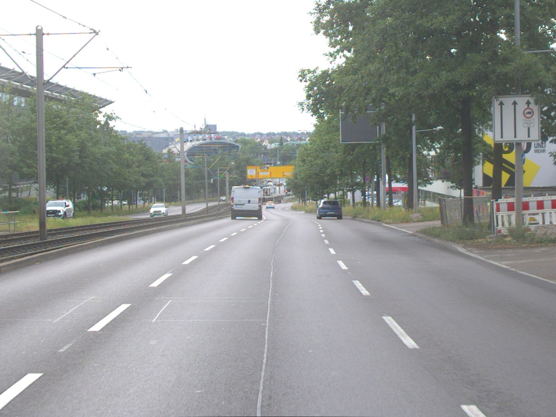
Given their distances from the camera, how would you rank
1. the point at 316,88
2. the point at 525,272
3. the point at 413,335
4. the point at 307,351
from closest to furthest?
the point at 307,351, the point at 413,335, the point at 525,272, the point at 316,88

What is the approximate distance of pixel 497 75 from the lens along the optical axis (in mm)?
37517

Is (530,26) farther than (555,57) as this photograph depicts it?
Yes

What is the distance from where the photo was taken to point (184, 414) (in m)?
7.97

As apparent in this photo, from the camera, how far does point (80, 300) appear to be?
52.7ft

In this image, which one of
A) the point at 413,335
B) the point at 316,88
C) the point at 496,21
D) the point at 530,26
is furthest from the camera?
the point at 316,88

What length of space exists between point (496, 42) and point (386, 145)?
1829 inches

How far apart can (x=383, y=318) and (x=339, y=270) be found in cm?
852

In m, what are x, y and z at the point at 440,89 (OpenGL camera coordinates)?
(4.41, 3.21, -32.31)

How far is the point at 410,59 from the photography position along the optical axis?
35.5m

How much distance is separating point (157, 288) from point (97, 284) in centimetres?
113

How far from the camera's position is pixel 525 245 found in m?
29.9

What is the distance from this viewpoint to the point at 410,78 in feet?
109

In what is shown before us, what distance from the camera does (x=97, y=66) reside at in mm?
41417

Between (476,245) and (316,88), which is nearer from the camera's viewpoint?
(476,245)

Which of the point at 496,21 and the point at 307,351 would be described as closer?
the point at 307,351

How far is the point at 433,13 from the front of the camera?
114ft

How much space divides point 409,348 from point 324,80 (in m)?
53.7

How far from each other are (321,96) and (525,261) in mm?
40690

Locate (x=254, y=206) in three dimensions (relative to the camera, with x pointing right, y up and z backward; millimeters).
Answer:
(-1561, 141, -78791)

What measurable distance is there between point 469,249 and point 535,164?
4532 centimetres

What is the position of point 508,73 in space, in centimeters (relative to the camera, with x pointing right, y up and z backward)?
(613, 358, -3175)

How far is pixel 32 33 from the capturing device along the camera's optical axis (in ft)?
136
